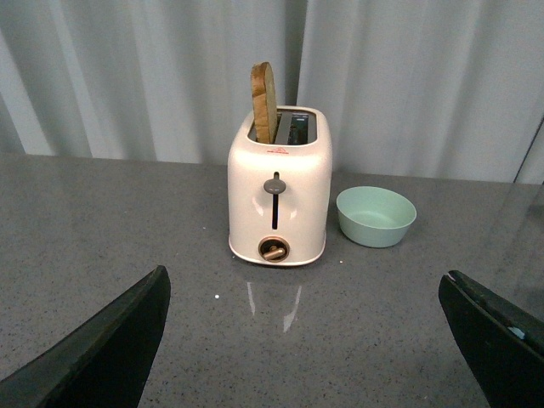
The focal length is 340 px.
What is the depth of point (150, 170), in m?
0.71
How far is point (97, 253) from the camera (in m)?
0.48
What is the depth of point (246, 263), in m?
0.47
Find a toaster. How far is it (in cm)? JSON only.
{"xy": [280, 195], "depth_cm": 38.1}
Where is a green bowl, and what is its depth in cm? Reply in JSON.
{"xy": [376, 217], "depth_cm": 56.3}
